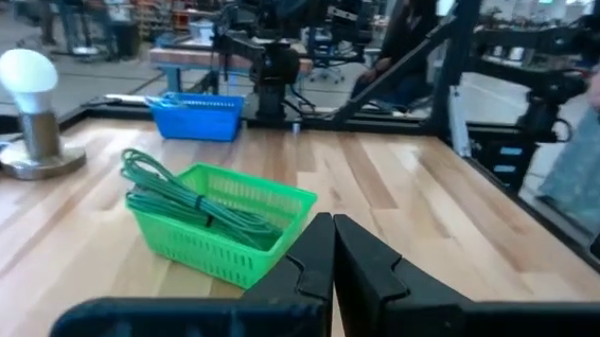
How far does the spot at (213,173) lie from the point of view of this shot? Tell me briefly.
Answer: About 0.400 meters.
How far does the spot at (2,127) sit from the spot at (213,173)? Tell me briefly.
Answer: 0.386 meters
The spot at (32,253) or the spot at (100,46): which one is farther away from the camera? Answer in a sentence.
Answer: I think the spot at (100,46).
